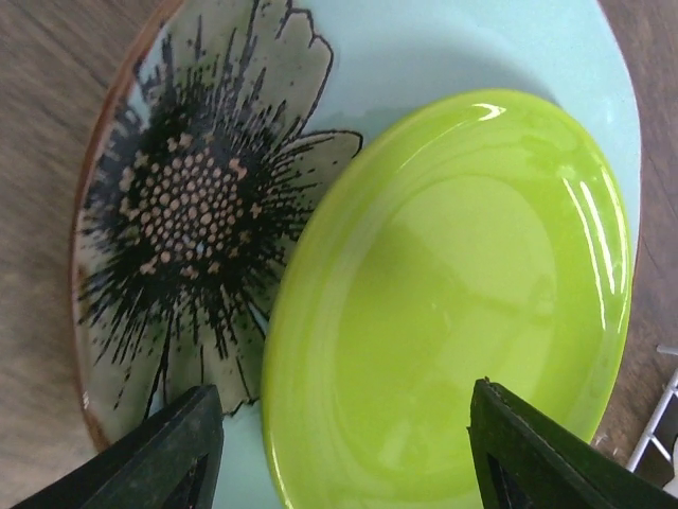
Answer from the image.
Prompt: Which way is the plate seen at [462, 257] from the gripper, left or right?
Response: right

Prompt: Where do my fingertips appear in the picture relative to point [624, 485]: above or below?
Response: above

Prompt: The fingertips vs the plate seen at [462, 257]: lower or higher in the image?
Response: lower

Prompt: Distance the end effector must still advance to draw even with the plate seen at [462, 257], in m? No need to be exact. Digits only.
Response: 0.05

